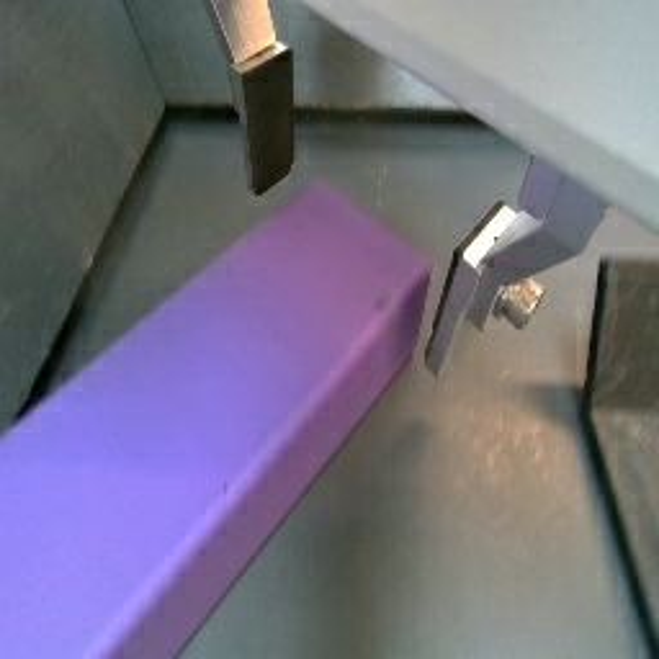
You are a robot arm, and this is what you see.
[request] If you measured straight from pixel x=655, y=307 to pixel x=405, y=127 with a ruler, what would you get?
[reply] About 15.2cm.
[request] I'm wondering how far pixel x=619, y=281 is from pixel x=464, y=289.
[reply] About 6.0cm.
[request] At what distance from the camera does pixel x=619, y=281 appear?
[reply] About 13.5cm.
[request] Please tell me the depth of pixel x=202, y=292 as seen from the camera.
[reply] About 13.4cm.
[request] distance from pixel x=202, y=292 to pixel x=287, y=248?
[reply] About 3.1cm.
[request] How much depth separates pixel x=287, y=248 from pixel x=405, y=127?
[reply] About 10.2cm.
